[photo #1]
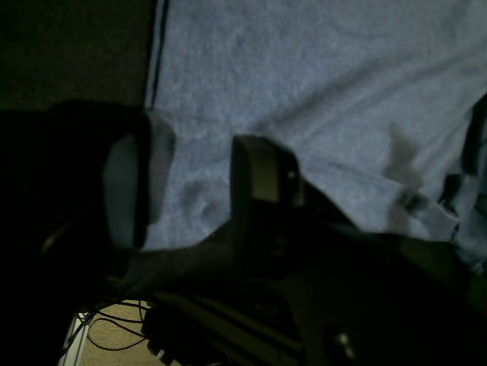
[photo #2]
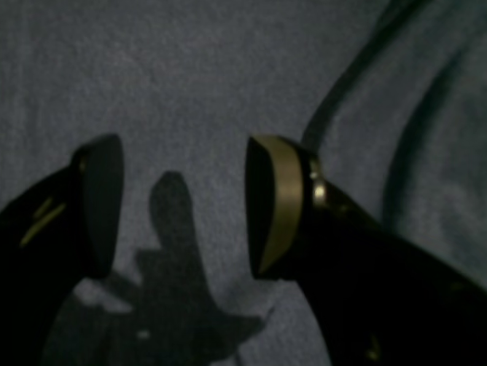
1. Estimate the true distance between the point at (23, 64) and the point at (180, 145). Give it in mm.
111
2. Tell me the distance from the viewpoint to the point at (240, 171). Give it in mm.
197
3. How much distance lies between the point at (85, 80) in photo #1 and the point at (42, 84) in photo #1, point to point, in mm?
17
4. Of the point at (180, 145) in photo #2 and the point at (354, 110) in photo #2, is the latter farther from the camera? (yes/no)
Yes.
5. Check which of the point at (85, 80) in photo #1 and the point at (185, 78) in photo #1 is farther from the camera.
point at (185, 78) in photo #1
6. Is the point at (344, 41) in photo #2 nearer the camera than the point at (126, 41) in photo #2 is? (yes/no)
No.
